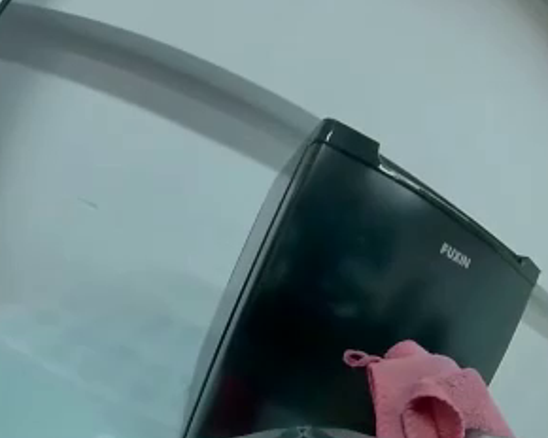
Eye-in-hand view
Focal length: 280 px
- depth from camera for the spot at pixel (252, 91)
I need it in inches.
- It's about 31.9 in away.
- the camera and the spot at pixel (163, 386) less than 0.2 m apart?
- no
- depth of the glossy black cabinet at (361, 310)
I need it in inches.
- Depth: 10.9 in.
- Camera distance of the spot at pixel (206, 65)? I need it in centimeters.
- It's roughly 76.2 cm from the lens.
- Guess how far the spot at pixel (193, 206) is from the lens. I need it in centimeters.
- The camera is 86.5 cm from the spot at pixel (193, 206).
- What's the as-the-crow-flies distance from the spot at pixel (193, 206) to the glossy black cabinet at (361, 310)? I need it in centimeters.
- Around 68.9 cm, point to point.
